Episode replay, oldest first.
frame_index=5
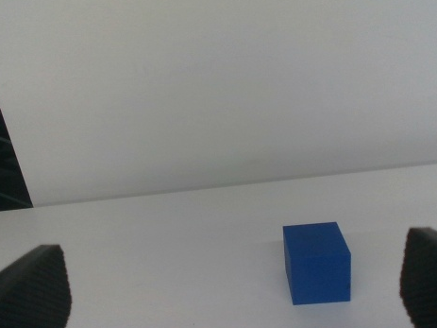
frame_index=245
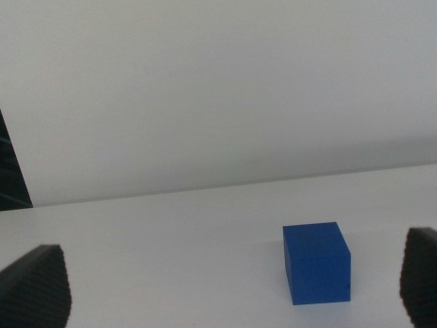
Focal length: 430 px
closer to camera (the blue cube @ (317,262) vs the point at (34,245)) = blue cube @ (317,262)
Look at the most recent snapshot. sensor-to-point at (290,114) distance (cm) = 60.8
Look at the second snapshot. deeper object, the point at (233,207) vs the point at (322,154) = point at (322,154)
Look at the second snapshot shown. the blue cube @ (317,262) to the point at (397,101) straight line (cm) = 34.8
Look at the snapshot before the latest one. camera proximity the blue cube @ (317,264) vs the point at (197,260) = blue cube @ (317,264)
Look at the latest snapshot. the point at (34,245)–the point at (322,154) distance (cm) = 41.0
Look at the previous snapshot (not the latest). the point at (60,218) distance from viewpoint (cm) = 57.3
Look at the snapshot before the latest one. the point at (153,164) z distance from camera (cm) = 63.5
